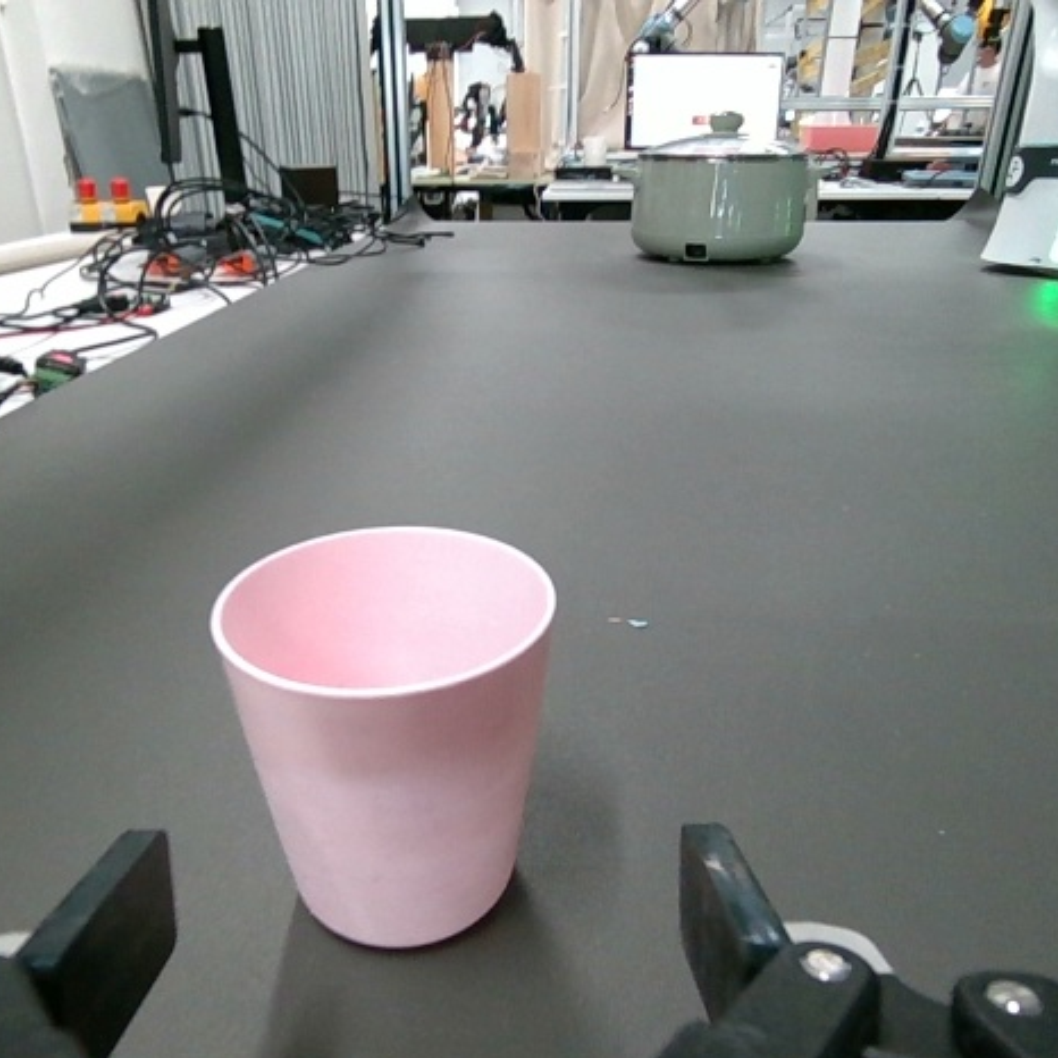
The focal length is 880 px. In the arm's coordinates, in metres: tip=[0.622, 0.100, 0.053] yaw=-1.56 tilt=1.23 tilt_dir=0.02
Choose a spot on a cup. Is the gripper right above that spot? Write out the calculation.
Cup: at (389, 727)
Spot straight below the gripper: (446, 1055)
Offset right in the picture ≈ -0.007 m
Offset up in the picture ≈ 0.014 m
Picture right, in the arm's axes = (cos(yaw), sin(yaw)) = (cos(-1.56), sin(-1.56)) = (0.011, -1.000)
Picture up, in the arm's axes = (-sin(yaw), cos(yaw)) = (1.000, 0.011)
Move = offset right × picture right + offset up × picture up = -0.007 × (0.011, -1.000) + 0.014 × (1.000, 0.011) = (0.014, 0.007) m
Goal = tip + move = (0.622, 0.100) + (0.014, 0.007) = (0.636, 0.107) m
Length of the move = √(0.014² + 0.007²) = 0.016 m
Lined up (within 0.02 m)? 0.016 < 0.02, so yes
